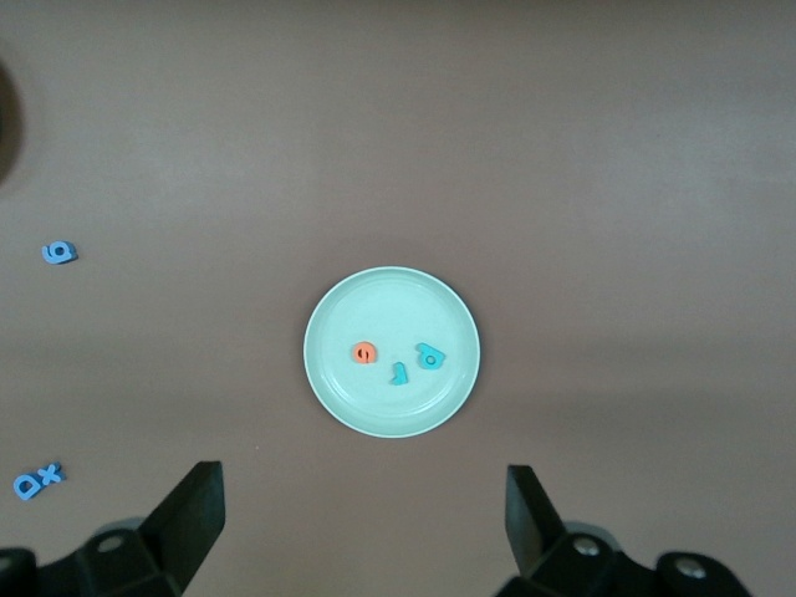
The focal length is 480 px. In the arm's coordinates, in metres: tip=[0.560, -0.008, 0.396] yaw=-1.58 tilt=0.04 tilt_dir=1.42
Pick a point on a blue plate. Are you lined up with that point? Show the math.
Blue plate: at (399, 310)
Spot straight below the gripper: (403, 314)
Offset right in the image ≈ -0.004 m
Offset up in the image ≈ 0.005 m
Image right, in the arm's axes = (cos(yaw), sin(yaw)) = (cos(-1.58), sin(-1.58)) = (-0.009, -1.000)
Image up, in the arm's axes = (-sin(yaw), cos(yaw)) = (1.000, -0.009)
Move = offset right × image right + offset up × image up = -0.004 × (-0.009, -1.000) + 0.005 × (1.000, -0.009) = (0.005, 0.004) m
New position = tip + move = (0.560, -0.008) + (0.005, 0.004) = (0.565, -0.004) m
Length of the move = √(0.005² + 0.004²) = 0.006 m
Lined up (within 0.02 m)? 0.006 < 0.02, so yes
